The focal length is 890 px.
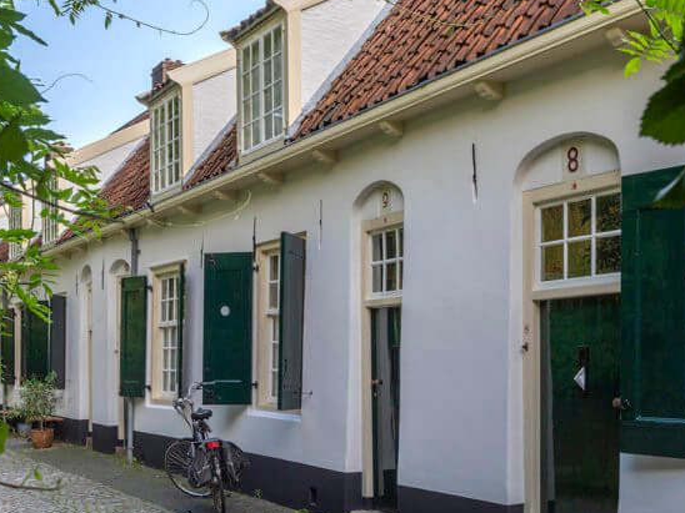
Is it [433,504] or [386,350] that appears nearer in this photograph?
[433,504]

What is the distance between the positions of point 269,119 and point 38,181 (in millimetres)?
9371

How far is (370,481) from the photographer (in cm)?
896

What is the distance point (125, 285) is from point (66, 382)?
3.96m

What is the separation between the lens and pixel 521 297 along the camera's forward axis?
6.96m

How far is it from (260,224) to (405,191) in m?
3.03

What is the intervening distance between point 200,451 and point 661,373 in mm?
5791

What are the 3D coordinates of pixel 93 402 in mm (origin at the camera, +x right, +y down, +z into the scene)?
(-4496, 2653, 16077)

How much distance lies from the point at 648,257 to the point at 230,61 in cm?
941

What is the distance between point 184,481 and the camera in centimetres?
1122

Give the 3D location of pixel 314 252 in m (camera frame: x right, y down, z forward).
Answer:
(-0.30, -0.03, 9.73)

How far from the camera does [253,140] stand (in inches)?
439

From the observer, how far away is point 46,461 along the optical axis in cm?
1422

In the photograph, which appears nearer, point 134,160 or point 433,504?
point 433,504

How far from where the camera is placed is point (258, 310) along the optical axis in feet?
35.4

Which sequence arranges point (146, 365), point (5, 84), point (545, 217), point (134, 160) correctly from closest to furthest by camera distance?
point (5, 84) < point (545, 217) < point (146, 365) < point (134, 160)

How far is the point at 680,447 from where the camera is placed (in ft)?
17.7

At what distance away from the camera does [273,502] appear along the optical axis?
1009 cm

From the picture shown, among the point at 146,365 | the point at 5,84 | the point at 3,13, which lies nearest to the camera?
the point at 5,84

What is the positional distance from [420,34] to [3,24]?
25.3 feet

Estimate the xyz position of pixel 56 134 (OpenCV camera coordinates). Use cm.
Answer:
(-59, -25, 188)

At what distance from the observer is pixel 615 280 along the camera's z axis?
6.27 meters

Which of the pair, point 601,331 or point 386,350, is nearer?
point 601,331
